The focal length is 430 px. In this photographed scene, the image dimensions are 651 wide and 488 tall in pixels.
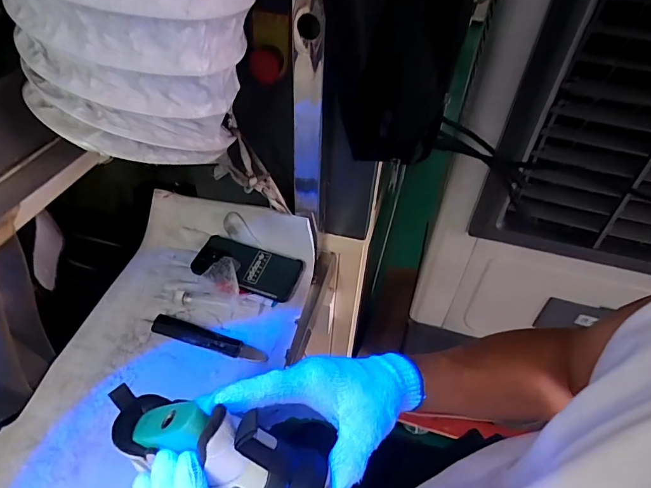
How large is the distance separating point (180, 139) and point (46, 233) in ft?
1.452

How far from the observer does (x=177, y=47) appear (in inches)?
14.45

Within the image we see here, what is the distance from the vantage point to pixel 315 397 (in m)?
0.341

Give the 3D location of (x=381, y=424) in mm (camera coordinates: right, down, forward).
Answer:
(46, 151, 353)

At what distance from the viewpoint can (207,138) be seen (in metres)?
0.466

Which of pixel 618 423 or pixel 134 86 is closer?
pixel 618 423

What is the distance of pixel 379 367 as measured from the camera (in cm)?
39.3

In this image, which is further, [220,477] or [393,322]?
[393,322]

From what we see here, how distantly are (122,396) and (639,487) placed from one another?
0.345 m

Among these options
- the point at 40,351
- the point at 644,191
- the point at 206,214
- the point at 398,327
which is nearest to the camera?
the point at 40,351

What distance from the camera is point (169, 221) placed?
0.720 metres

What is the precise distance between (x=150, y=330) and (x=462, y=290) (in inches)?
22.16

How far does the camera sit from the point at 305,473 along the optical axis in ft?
1.045

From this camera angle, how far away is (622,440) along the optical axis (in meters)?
0.227

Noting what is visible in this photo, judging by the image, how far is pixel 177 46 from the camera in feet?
1.204

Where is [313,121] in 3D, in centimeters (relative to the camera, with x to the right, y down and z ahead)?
(-3.1, -30.7, 109.7)

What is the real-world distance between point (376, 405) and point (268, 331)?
0.914ft

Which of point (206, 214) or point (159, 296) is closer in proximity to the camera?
point (159, 296)

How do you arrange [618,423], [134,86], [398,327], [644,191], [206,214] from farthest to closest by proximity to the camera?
[398,327] → [206,214] → [644,191] → [134,86] → [618,423]

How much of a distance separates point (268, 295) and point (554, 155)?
0.448m

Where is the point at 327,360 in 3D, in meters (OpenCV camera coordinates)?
(0.001, 0.103, 0.370)

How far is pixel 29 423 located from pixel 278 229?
41.5 cm

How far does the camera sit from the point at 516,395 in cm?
43.5
